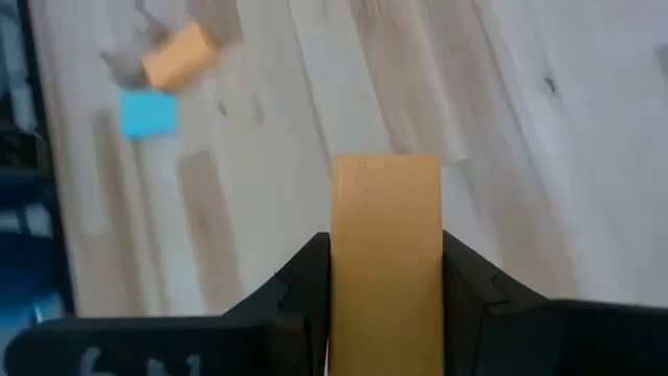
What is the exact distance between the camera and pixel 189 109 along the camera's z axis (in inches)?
11.15

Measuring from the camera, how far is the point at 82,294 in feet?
1.020

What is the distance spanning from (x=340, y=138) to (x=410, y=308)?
172 mm

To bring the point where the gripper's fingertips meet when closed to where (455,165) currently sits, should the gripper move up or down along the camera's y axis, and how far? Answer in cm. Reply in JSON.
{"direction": "up", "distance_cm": 3.5}

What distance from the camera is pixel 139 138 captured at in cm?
29.9

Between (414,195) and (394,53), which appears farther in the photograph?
(394,53)

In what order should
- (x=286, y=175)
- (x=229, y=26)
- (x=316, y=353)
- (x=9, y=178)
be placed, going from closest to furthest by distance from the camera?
1. (x=316, y=353)
2. (x=286, y=175)
3. (x=229, y=26)
4. (x=9, y=178)

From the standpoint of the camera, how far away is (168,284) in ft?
0.921

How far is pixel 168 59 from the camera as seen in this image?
0.900 ft

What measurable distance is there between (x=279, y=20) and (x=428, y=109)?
13.7 centimetres

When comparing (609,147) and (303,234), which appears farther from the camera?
(303,234)

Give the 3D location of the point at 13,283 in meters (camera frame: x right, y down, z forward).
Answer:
(-0.302, 0.086, 0.311)

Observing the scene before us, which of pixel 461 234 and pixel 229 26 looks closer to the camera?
pixel 461 234

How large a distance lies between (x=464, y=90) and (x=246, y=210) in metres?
0.177

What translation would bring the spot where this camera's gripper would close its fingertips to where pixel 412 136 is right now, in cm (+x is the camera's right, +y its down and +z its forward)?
(3.9, -5.5, 11.5)

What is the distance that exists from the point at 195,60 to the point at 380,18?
148 millimetres

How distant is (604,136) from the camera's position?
7.51 inches

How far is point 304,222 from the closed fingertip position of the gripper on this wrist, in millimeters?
141

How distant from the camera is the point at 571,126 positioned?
0.643ft

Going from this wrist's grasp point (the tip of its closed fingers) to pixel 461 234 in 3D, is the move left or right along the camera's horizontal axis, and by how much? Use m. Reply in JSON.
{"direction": "right", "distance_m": 0.067}

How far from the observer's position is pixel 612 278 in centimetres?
18.6

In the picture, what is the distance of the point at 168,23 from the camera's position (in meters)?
0.296

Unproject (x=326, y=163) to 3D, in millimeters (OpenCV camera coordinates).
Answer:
(-8, -20, 243)

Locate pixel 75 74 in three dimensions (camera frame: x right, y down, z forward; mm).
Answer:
(-258, -114, 329)

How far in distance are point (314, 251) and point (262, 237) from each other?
6.89 inches

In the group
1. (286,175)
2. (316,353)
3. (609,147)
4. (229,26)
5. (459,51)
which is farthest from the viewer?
(229,26)

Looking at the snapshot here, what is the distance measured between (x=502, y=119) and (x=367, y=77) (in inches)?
3.64
